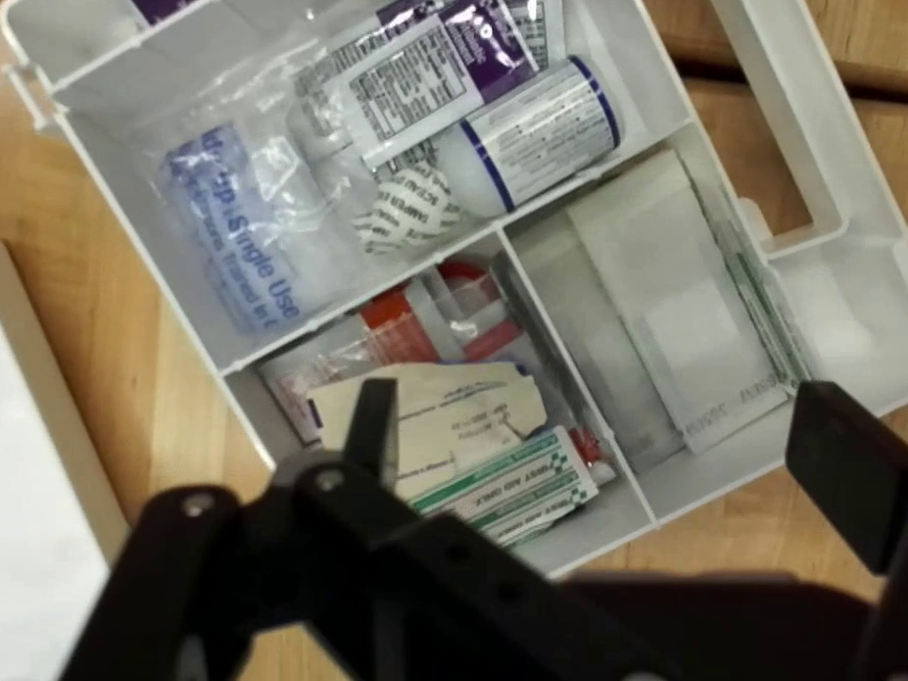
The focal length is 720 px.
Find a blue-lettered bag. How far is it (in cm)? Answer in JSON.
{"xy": [244, 236], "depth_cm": 23.3}
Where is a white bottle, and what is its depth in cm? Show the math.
Position in the image: (542, 137)
Edges: (449, 189), (603, 95)
Size in the image = sqrt((603 - 449)^2 + (189 - 95)^2) = 180 px
True size: about 5.3 cm
Depth = focal length * true size / size in the image = 720 * 5.3 / 180 = 21.2 cm
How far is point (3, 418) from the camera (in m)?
0.261
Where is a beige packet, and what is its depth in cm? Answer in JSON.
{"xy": [463, 408], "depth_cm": 22.4}
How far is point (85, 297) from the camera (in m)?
0.258
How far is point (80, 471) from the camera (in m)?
0.247
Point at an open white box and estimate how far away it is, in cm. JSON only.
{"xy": [836, 317], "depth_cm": 24.6}
